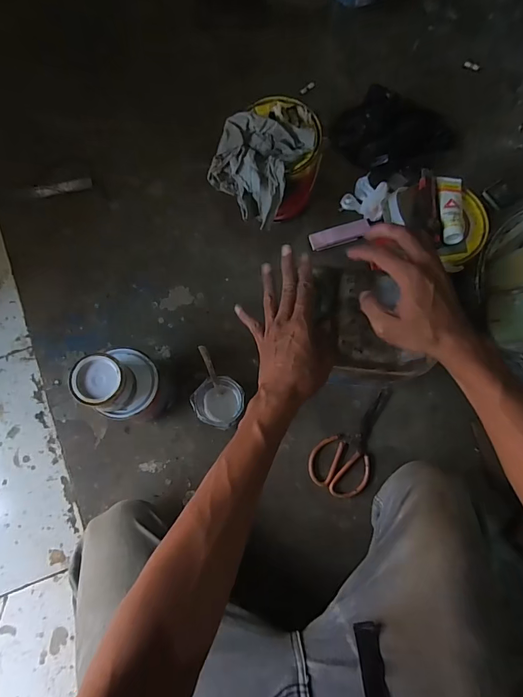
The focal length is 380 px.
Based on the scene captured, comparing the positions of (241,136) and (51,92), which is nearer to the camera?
(241,136)

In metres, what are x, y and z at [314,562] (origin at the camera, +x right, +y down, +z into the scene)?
(0.091, 0.365, 0.637)

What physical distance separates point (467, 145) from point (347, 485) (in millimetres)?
726

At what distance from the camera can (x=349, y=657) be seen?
0.426m

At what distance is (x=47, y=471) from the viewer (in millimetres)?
658

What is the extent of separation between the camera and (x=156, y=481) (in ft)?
2.164

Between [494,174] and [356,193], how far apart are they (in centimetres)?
30.2

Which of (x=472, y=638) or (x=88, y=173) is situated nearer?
(x=472, y=638)

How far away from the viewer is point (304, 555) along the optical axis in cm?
64.2

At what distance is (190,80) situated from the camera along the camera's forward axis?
829 millimetres

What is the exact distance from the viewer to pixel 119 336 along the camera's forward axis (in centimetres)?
72.6

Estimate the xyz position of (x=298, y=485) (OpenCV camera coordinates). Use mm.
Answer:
(65, 244, 669)

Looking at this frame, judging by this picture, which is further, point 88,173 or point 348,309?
point 88,173

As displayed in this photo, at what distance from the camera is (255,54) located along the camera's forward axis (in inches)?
33.65

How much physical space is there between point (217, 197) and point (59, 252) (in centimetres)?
32.5

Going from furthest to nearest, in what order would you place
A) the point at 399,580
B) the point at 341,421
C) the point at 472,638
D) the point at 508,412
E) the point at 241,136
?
the point at 341,421 → the point at 241,136 → the point at 399,580 → the point at 472,638 → the point at 508,412

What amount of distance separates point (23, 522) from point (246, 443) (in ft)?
1.664

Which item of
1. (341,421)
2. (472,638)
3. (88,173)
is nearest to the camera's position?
(472,638)

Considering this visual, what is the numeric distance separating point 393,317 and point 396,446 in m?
0.362

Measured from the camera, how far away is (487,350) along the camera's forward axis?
0.385 metres

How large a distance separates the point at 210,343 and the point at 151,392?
0.561 feet

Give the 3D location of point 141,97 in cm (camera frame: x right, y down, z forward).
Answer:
(-25.1, -52.2, 82.8)

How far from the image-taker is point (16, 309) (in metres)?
0.733
